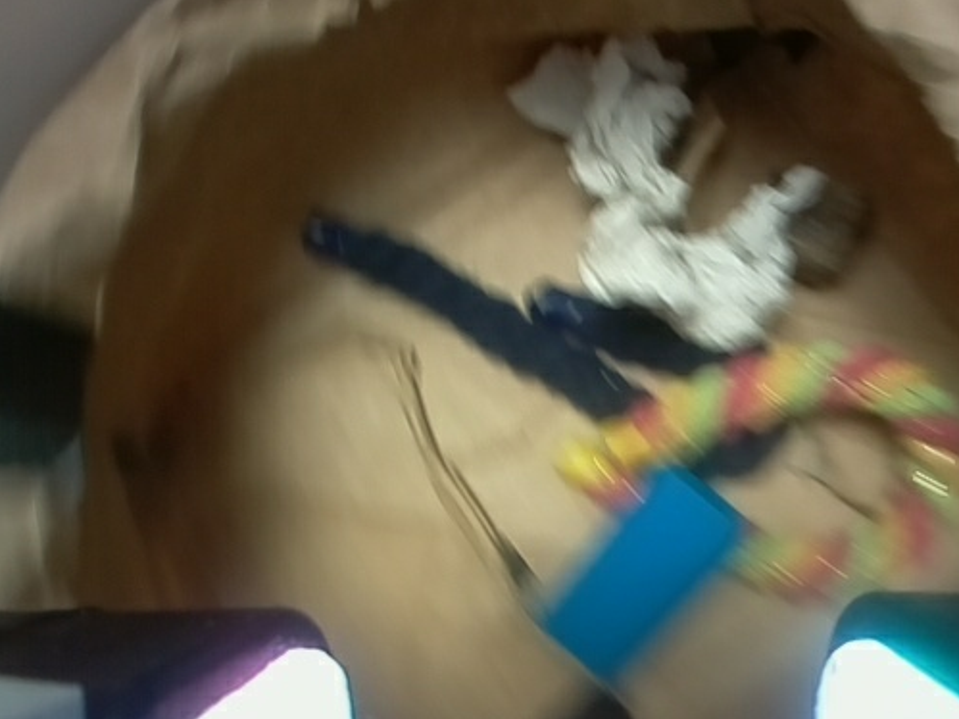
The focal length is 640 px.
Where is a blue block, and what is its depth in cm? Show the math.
Pixel: (644, 575)
Edge pixels: (604, 544), (682, 606)
Size in pixels = sqrt((682 - 604)^2 + (606 - 544)^2) = 100 px
True size: about 2.8 cm
Depth = focal length * true size / size in pixels = 640 * 2.8 / 100 = 17.9 cm
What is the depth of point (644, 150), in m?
0.18
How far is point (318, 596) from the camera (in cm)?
20.1
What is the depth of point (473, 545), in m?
0.20
